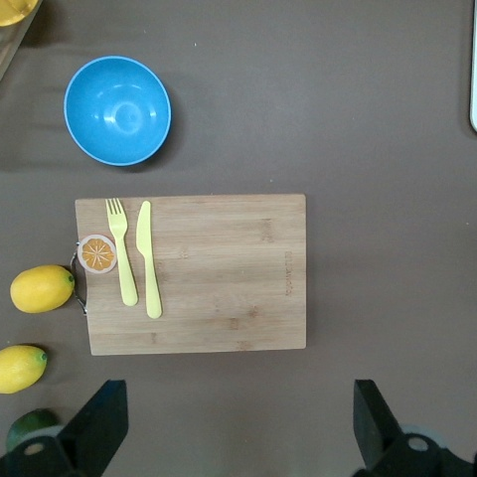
<question>Is the width of the orange at [95, 250] over 13 cm?
a: Yes b: No</question>
<answer>b</answer>
<question>Which way does the orange at [95, 250] need to move, left or right, to be horizontally centred in the photo?
a: right b: left</question>
<answer>a</answer>
